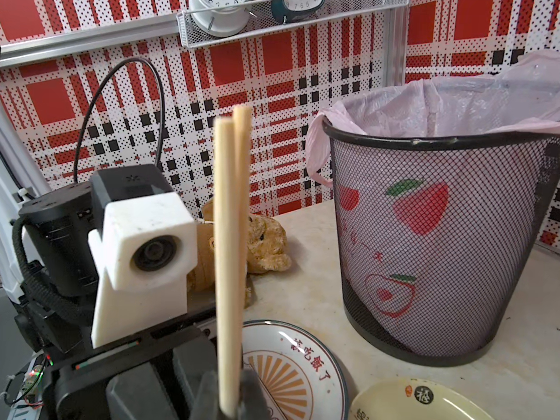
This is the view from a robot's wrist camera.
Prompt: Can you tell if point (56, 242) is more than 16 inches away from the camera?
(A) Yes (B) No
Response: (B) No

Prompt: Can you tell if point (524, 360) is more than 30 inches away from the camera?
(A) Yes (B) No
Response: (B) No

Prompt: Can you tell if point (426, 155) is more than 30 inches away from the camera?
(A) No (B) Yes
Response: (A) No

